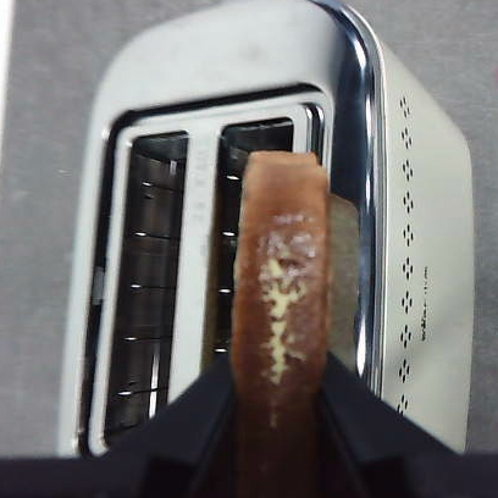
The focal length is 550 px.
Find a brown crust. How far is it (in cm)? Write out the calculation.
Position in the image: (282, 266)
Endpoints: (233, 338), (326, 343)
Size in the image = sqrt((326 - 233)^2 + (343 - 338)^2) = 93 px
Actual size ≈ 1.7 cm
Depth = focal length * actual size / size in the image = 550 * 1.7 / 93 = 10.1 cm
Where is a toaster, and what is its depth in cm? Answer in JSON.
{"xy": [282, 71], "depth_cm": 22.4}
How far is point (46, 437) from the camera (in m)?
0.538
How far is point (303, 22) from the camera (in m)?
0.223
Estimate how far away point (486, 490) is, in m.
0.053
